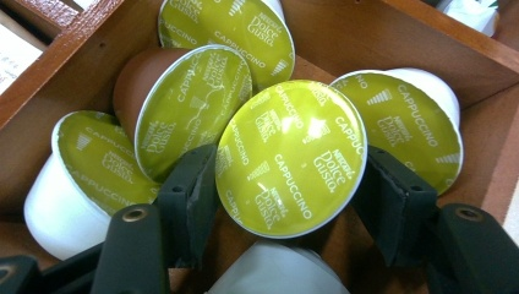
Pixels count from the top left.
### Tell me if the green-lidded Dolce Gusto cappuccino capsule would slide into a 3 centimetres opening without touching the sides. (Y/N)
N.

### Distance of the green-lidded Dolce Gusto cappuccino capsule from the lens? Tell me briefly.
7.2 centimetres or so.

